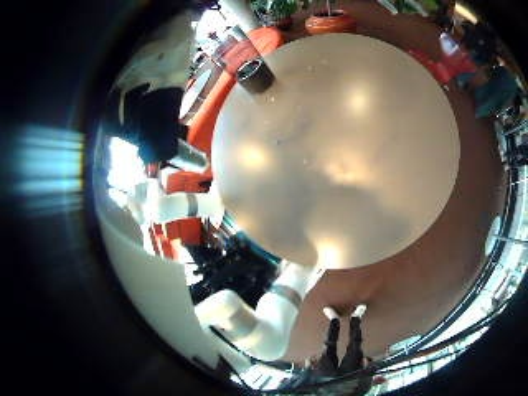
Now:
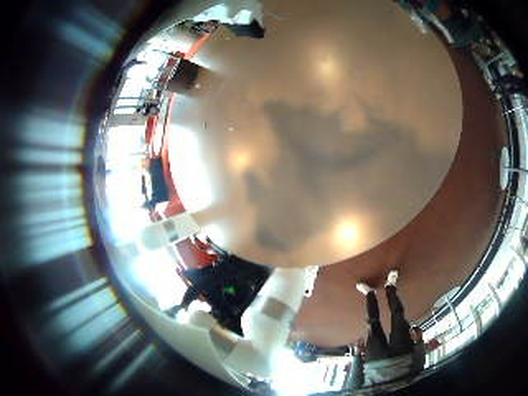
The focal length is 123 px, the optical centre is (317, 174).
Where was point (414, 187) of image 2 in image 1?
[403, 235]
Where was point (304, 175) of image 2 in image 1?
[348, 212]
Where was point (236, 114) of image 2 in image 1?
[313, 155]
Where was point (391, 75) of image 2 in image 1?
[413, 170]
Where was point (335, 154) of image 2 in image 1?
[369, 206]
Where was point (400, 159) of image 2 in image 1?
[400, 218]
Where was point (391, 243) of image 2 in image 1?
[368, 279]
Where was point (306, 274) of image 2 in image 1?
[310, 277]
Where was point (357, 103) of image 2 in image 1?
[389, 183]
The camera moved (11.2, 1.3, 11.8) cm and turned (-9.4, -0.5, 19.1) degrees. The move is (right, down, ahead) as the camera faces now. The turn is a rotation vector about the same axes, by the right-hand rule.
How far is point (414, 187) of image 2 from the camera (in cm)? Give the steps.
Match in image 1: (403, 235)
Lens distortion: too large to triangulate
Estimated depth: about 14.1 cm
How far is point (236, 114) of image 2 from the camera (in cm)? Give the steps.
Match in image 1: (313, 155)
Lens distortion: too large to triangulate
Estimated depth: about 18.3 cm
